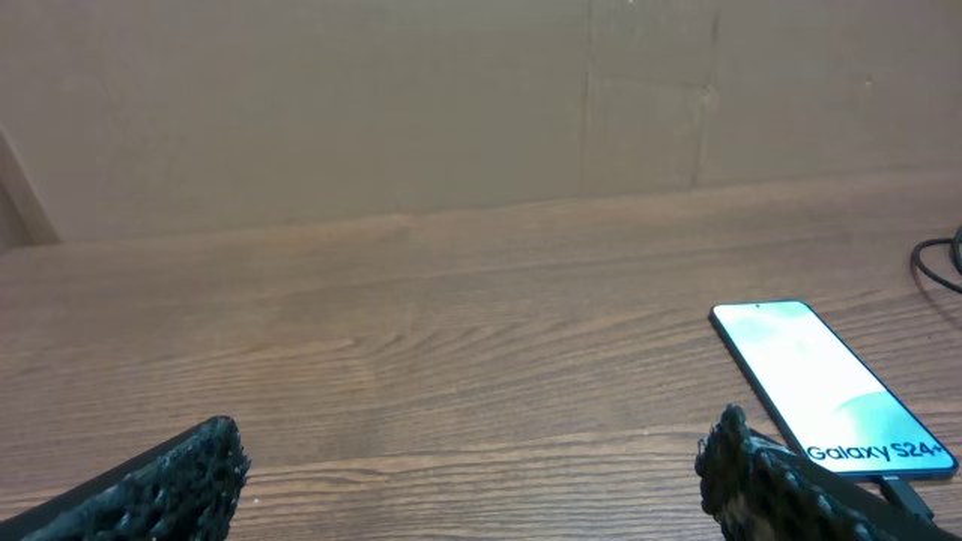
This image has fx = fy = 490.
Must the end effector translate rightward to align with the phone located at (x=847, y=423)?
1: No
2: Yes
2
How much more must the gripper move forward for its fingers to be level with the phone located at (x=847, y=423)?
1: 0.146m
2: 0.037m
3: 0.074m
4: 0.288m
1
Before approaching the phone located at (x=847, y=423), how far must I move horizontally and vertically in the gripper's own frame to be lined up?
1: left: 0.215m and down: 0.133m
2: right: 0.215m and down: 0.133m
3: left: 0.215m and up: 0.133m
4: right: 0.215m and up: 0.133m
2
